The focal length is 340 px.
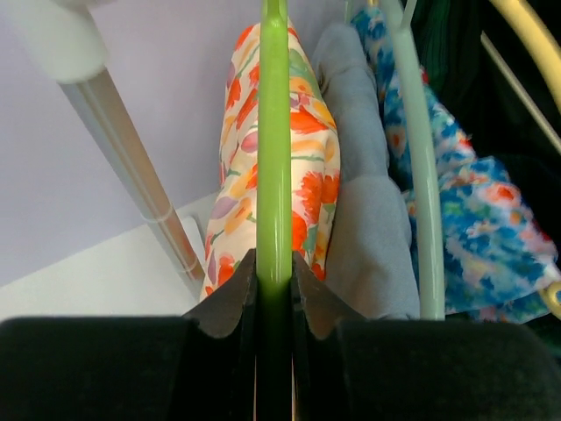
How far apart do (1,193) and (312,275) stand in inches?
19.34

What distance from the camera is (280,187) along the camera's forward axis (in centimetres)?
11.6

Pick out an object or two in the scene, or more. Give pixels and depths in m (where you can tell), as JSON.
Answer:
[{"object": "lime-green plastic hanger", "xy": [273, 132]}, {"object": "orange-flowered fabric skirt", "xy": [307, 184], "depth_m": 0.218}]

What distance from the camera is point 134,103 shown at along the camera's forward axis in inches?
16.41

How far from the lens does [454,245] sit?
0.866 ft

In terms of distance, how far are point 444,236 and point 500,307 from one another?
7.9 centimetres

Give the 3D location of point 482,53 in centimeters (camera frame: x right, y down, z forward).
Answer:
(20.0, -16.0, 33.6)

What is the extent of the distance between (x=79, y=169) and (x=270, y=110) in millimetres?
432

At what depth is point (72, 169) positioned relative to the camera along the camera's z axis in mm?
455

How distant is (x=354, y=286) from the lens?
252mm

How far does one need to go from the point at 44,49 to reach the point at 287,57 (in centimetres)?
8.7

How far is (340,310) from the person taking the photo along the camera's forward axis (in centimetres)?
8.2

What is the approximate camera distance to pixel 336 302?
0.284ft

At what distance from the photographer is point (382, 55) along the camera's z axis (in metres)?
0.334

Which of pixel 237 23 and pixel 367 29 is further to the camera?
pixel 237 23

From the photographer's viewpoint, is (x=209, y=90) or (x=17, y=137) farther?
(x=209, y=90)

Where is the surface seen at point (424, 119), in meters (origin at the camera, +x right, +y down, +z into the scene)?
(0.072, -0.047, 0.171)

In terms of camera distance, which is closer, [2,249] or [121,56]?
[121,56]
